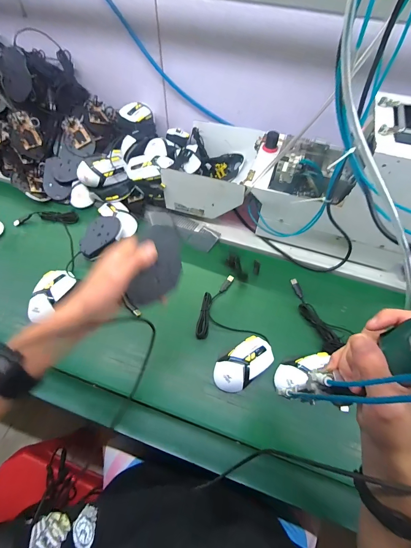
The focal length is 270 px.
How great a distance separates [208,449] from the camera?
47.7 centimetres

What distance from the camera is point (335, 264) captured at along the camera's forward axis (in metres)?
0.647

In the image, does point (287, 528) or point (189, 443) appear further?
point (287, 528)

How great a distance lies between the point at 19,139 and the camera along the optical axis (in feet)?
2.381

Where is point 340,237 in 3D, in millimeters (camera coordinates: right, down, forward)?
(300, -81, 604)

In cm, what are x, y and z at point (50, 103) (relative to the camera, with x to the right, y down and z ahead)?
(-41.2, -45.3, 72.3)

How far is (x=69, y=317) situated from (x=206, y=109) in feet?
2.280

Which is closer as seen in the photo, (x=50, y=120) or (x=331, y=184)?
(x=331, y=184)

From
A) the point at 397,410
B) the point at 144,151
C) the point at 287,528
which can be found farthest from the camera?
the point at 144,151

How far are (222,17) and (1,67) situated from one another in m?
0.565

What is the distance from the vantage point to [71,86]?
0.737 meters

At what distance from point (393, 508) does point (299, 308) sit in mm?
356

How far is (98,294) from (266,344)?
0.350 metres

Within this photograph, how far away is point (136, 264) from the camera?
0.335m

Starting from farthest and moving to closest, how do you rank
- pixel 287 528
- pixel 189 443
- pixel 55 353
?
pixel 287 528 → pixel 189 443 → pixel 55 353

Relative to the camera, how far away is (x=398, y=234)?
0.297 meters

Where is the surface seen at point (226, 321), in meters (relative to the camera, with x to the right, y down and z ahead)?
(0.046, 0.104, 0.590)

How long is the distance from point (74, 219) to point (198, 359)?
50.1 centimetres

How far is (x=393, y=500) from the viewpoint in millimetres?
277

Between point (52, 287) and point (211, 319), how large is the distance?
0.352 metres

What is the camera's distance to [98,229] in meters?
0.656

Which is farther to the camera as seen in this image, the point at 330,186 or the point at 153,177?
the point at 153,177

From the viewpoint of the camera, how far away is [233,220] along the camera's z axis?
72.0 cm
